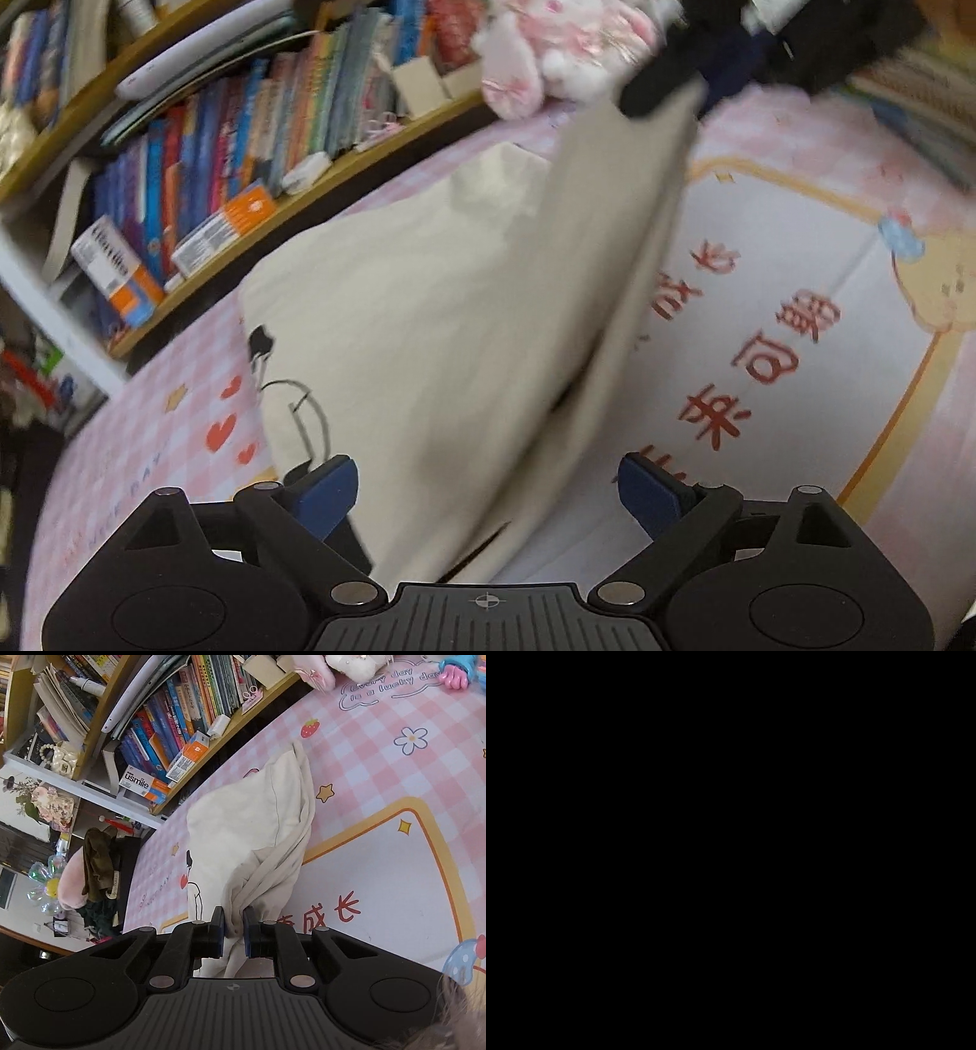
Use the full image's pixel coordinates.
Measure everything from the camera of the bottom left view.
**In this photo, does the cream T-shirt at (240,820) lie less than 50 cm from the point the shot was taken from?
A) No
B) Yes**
B)

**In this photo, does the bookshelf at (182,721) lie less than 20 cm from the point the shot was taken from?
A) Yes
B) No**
B)

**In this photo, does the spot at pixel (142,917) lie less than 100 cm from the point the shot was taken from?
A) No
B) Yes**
B)

